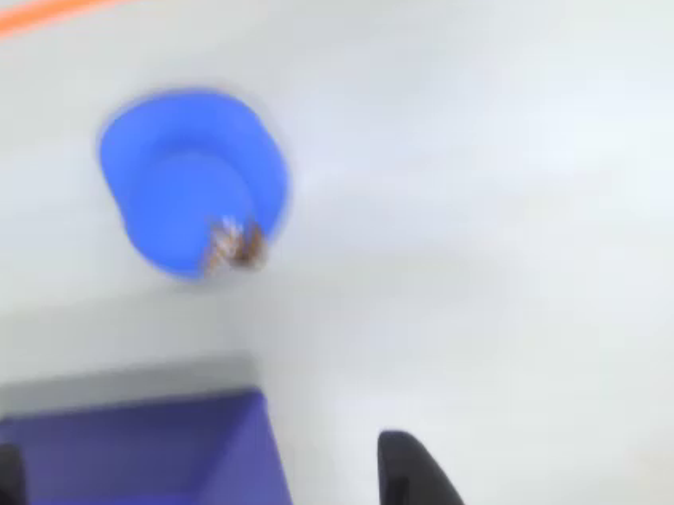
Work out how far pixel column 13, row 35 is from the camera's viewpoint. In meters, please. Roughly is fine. Roughly 0.25 m.
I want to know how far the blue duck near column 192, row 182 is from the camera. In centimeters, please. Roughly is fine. Its depth is about 22 cm.
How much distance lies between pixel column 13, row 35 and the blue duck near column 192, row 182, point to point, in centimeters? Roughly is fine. Approximately 12 cm.
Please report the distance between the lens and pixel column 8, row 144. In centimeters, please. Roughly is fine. I'd estimate 25 cm.
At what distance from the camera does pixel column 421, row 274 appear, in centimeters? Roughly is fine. Roughly 24 cm from the viewpoint.
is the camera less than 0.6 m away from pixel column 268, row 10 yes
